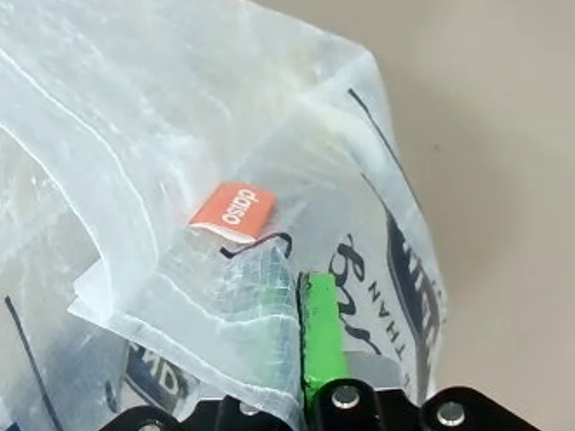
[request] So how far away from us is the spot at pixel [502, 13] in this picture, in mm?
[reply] 339 mm
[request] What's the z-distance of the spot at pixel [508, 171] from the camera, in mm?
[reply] 369 mm
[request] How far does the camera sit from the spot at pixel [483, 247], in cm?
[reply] 38.8 cm
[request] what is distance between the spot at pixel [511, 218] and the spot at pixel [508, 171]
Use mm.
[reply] 31 mm
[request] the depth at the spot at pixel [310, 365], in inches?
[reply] 4.6 in
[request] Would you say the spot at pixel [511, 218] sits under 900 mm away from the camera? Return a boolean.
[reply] true
